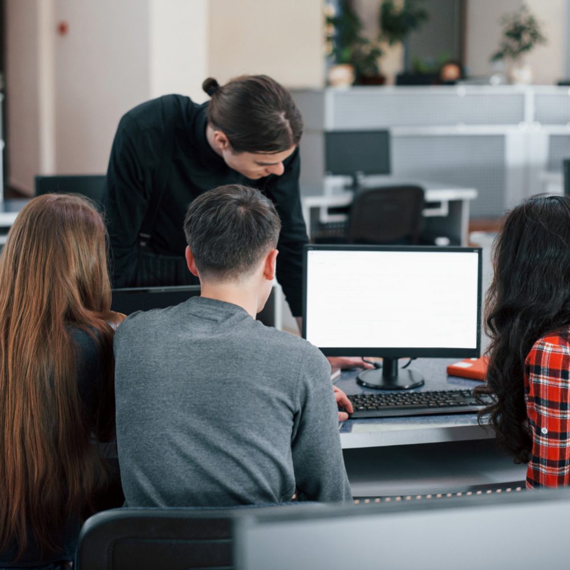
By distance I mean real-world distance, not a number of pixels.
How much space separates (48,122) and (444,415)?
20.3 feet

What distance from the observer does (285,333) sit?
3.96 feet

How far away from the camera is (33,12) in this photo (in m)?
7.03

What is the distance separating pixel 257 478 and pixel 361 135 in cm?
436

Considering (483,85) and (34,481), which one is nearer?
(34,481)

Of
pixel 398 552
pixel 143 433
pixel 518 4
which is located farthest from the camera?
pixel 518 4

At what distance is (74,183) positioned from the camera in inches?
123

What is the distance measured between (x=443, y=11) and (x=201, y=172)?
8.21 metres

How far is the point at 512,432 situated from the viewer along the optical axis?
62.1 inches

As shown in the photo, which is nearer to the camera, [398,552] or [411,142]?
[398,552]

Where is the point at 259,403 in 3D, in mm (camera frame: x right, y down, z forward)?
(-36, 169, 1150)

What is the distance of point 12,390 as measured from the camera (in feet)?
4.35

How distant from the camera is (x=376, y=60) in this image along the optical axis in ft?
26.3

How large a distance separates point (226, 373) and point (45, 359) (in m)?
0.37

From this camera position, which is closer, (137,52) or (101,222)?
(101,222)

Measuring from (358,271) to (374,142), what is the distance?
3.60 m

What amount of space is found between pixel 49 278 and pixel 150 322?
10.0 inches

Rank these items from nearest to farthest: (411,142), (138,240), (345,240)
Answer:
1. (138,240)
2. (345,240)
3. (411,142)

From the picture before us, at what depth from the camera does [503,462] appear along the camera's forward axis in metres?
1.88

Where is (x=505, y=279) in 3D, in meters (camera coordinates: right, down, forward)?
(0.42, -0.01, 1.55)

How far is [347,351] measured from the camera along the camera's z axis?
188 cm

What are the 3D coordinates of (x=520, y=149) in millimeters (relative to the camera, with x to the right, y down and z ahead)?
(2000, -1149, 6871)

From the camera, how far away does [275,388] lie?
45.5 inches
